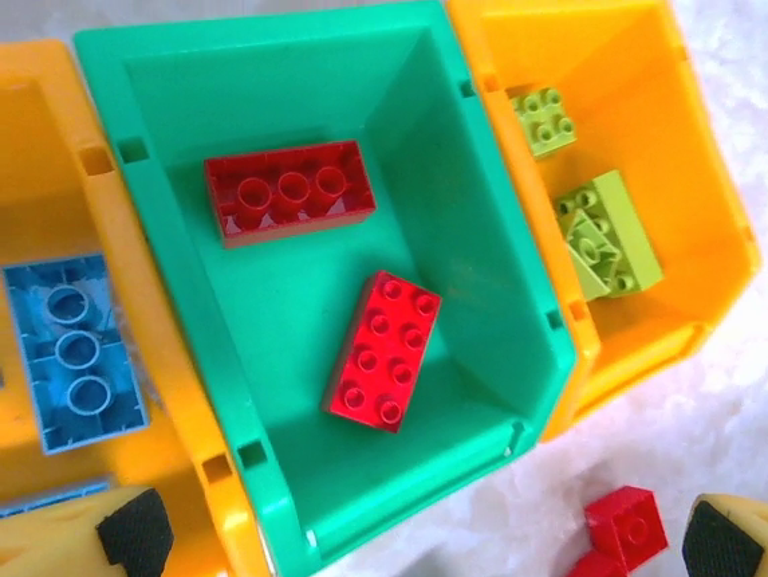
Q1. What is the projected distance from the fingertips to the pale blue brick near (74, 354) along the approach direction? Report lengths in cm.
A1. Approximately 8.7 centimeters

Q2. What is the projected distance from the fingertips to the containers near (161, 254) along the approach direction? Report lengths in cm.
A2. Approximately 6.6 centimeters

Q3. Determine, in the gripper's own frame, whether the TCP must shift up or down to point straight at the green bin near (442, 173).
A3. Up

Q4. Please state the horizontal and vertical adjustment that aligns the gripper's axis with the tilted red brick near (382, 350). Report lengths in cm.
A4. Left: 1.8 centimeters, then down: 3.6 centimeters

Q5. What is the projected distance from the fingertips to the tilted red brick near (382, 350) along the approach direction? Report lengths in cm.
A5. Approximately 12.7 centimeters

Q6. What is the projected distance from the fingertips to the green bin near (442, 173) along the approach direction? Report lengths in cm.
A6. Approximately 14.5 centimeters

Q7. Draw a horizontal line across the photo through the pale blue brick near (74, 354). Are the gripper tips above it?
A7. No

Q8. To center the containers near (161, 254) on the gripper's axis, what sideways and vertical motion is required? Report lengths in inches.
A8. Left: 2.8 inches, then up: 1.1 inches

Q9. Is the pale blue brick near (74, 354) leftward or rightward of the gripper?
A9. Left

